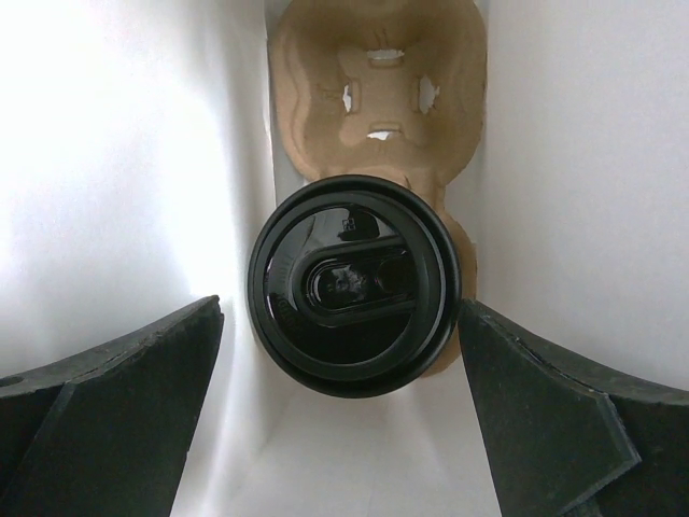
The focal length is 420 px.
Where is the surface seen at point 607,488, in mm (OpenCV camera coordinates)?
(39, 36, 65)

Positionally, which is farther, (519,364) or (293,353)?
(293,353)

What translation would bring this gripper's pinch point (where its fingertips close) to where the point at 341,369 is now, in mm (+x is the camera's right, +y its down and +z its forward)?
(2, 18, -14)

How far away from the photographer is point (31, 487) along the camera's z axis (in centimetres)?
6.6

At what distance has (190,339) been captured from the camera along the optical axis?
0.403ft

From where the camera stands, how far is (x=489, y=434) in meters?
0.116

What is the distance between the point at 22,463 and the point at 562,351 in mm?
103

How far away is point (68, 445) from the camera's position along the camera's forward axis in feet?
0.234

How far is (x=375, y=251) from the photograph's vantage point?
13.4 centimetres

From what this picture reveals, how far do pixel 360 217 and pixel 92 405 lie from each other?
0.087m

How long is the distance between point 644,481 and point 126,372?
9.4cm

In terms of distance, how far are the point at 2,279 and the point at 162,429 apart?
0.050 metres

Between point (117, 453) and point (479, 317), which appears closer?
point (117, 453)

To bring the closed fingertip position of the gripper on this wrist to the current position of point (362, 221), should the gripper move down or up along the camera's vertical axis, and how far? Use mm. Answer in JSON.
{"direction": "up", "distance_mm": 30}

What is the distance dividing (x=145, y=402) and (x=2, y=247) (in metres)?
0.047

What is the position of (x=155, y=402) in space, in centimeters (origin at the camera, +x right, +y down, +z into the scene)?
(-4.8, 3.5, 10.2)

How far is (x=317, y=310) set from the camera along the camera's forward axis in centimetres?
13.7

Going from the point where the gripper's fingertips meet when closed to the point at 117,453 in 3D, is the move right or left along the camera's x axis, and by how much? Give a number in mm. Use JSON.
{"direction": "left", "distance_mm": 43}

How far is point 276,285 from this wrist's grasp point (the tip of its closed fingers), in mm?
24

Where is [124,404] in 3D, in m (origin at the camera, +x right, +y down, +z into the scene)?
(-0.048, 0.031, 0.088)

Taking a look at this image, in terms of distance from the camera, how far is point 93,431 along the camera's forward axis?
78mm

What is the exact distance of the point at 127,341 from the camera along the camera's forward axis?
0.101 meters

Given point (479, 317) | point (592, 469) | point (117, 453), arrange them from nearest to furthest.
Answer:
1. point (592, 469)
2. point (117, 453)
3. point (479, 317)

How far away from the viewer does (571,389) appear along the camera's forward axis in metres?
0.073

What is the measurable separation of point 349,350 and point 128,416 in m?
0.066

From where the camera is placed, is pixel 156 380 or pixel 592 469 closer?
pixel 592 469

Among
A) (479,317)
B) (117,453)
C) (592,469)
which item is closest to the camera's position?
(592,469)
